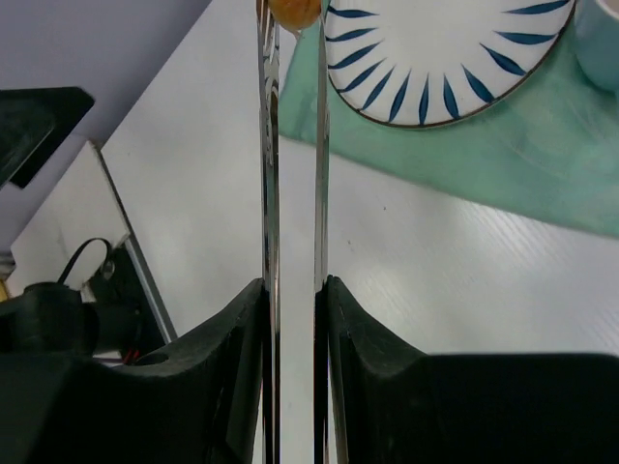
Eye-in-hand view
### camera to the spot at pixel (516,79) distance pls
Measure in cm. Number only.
27.4

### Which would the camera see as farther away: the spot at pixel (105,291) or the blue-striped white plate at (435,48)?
spot at pixel (105,291)

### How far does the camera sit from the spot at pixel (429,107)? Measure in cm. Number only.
30.7

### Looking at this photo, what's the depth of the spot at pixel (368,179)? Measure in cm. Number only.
34.2

